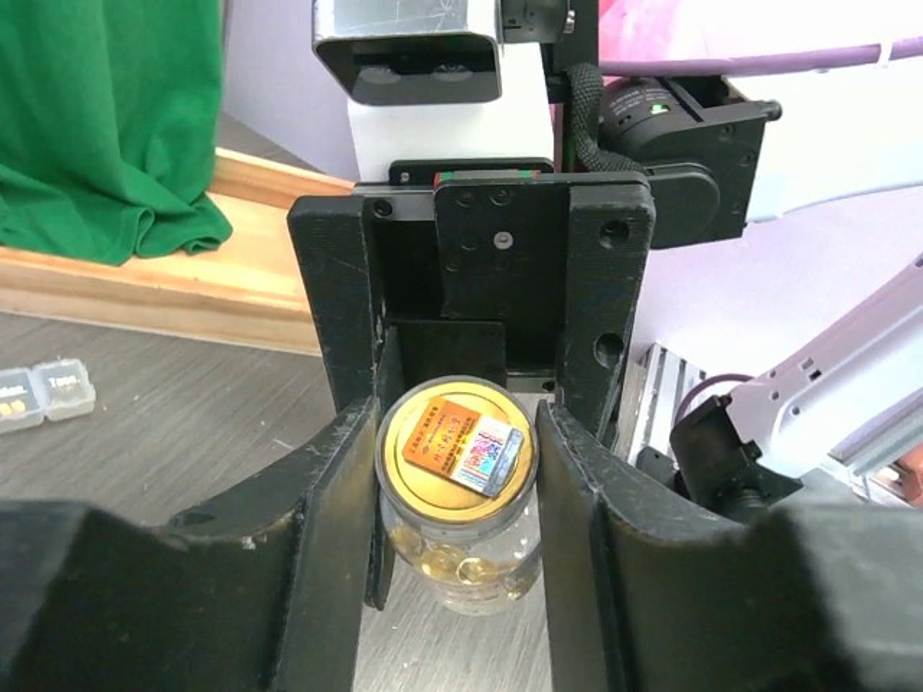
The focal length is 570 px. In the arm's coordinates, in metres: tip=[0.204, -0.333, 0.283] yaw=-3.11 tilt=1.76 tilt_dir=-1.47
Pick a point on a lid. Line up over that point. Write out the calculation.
Lid: pixel (437, 498)
Spot straight below the gripper: below the image
Error right in the image ≈ -0.003 m
Error up in the image ≈ -0.028 m, after correcting for the viewing angle (in raw pixels, the point is above the landing spot)
Image right, in the arm's axes = (cos(yaw), sin(yaw)) = (cos(-3.11), sin(-3.11)) = (-1.000, -0.032)
Image up, in the arm's axes = (-sin(yaw), cos(yaw)) = (0.032, -1.000)
Move = error right × image right + error up × image up = -0.003 × (-1.000, -0.032) + (-0.028) × (0.032, -1.000) = (0.002, 0.028) m
Goal = tip + move = (0.204, -0.333) + (0.002, 0.028) = (0.206, -0.305) m
Length of the move = √(0.002² + 0.028²) = 0.028 m
Already lined up (within 0.02 m)? 0.028 ≥ 0.02, so no
